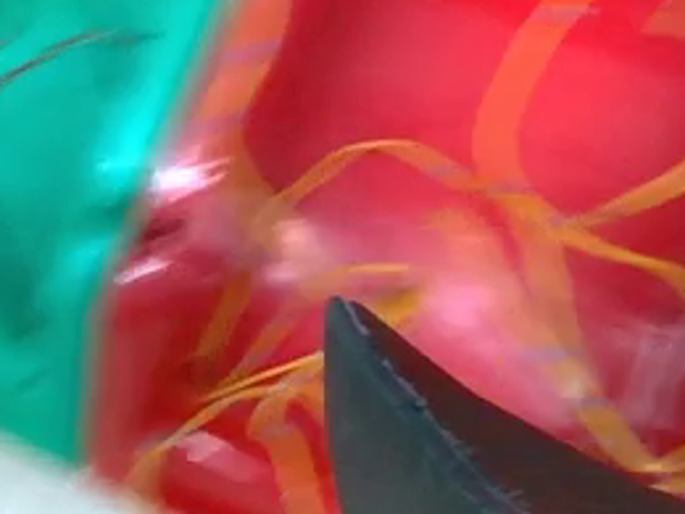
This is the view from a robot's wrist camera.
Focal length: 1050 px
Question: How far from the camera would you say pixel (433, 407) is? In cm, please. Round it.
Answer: It's 11 cm away.

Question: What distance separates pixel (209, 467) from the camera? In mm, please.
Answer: Depth: 213 mm.

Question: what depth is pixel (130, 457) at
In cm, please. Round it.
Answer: Pixel (130, 457) sits about 21 cm away.

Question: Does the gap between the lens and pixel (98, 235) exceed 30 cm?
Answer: no

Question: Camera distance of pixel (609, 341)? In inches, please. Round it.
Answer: I'd say 10 in.

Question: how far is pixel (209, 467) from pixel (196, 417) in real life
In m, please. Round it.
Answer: About 0.01 m apart.

